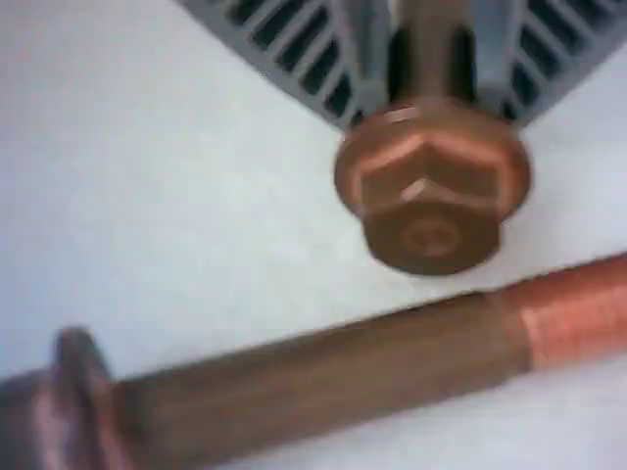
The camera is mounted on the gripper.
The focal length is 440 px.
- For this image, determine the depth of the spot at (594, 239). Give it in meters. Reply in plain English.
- The spot at (594, 239) sits about 0.15 metres away.
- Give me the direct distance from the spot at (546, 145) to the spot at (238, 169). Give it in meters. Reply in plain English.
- I get 0.09 metres.
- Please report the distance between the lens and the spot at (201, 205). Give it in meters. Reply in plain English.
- Roughly 0.12 metres.
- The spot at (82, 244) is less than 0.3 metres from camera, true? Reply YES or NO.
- YES
